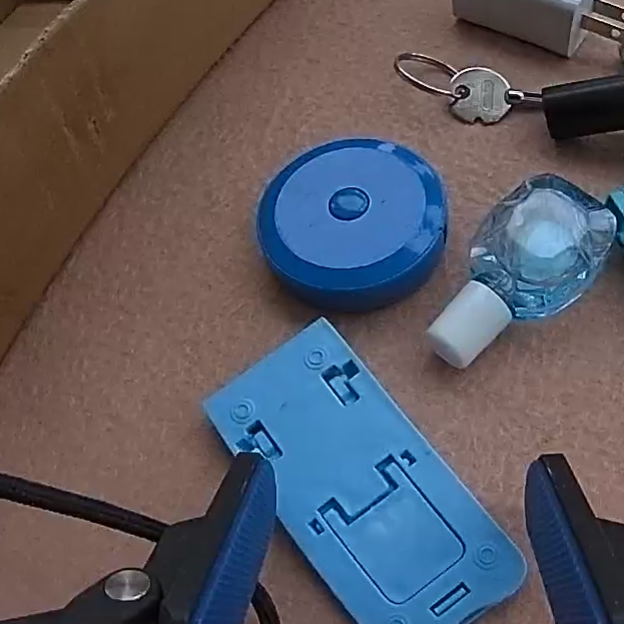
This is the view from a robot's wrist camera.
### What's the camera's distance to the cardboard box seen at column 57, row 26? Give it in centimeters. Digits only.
13

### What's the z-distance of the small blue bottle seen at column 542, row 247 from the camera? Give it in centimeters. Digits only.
14

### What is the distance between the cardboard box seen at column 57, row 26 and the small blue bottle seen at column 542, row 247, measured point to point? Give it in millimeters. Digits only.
133

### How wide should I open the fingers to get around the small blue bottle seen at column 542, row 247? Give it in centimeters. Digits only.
3

